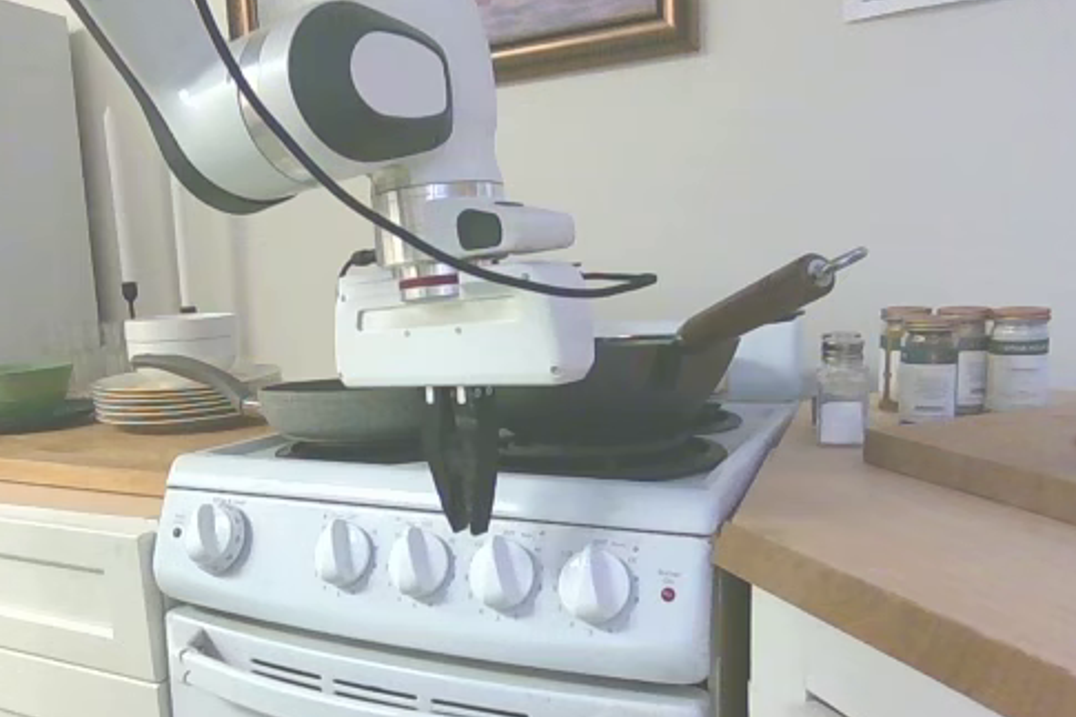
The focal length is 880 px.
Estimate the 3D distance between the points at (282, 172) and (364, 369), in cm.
16.3
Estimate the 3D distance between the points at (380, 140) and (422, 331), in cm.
14.0
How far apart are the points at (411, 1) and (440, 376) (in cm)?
22.5
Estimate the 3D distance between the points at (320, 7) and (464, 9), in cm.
11.2
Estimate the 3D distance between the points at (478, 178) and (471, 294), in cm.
7.0
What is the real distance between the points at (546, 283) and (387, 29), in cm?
16.0
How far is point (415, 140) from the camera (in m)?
0.49
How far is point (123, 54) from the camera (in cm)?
50.8
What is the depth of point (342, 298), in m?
0.62
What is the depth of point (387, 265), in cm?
55.6
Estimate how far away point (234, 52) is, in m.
0.50
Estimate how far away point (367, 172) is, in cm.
49.4
